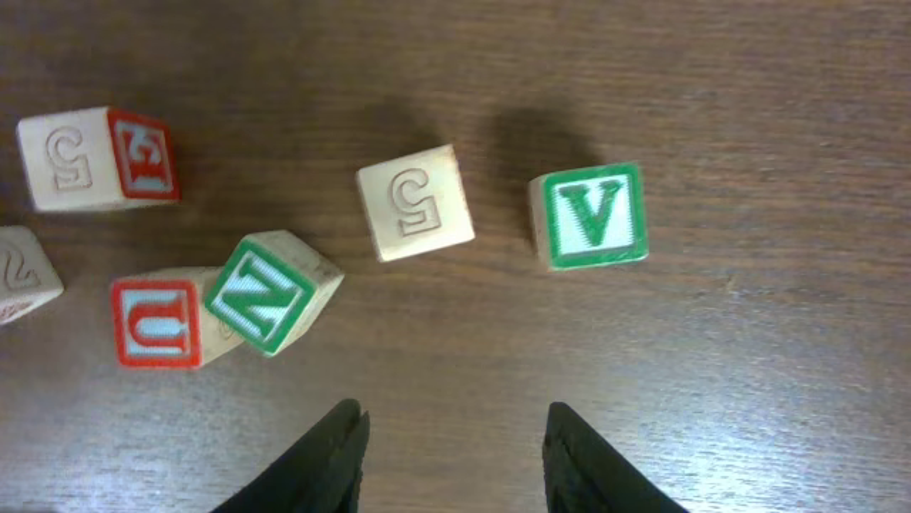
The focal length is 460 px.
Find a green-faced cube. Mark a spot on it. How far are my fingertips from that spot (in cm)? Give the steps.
Where the fingertips would meet: pixel (450, 425), depth ~ 9.5 cm
Green-faced cube: pixel (587, 200), depth ~ 14.0 cm
Ahead = object depth - fingertip depth = 14.0 - 9.5 = 4.5 cm
Right of the fingertips ~ 4.1 cm
Down from the fingertips ~ -5.1 cm
Straight-line distance = sqrt(ahead**2 + right**2 + down**2) = sqrt(4.5**2 + 4.1**2 + (-5.1)**2) = 7.9 cm
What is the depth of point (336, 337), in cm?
18.1
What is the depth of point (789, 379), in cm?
17.3
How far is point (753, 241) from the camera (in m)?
0.169
